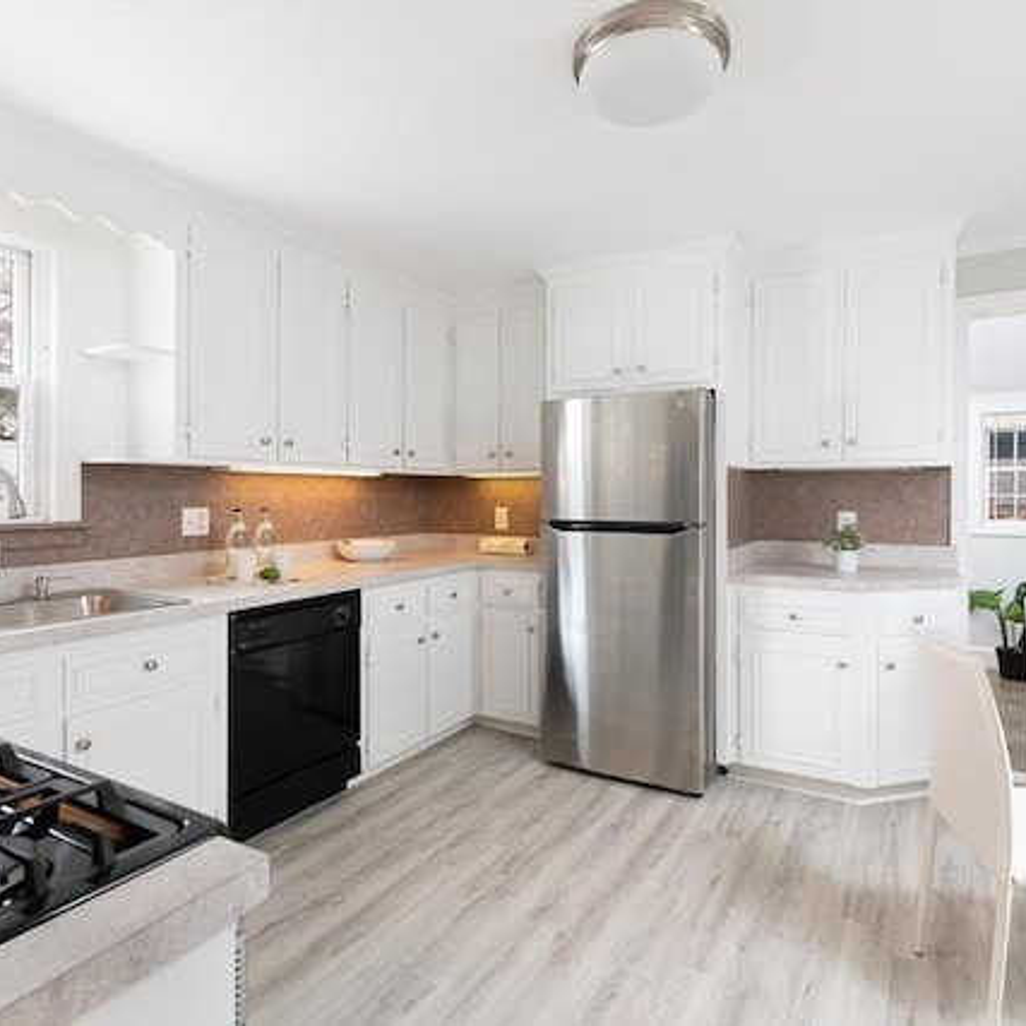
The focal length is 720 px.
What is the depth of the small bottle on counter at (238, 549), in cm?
314.6
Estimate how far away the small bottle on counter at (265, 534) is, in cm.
318.4
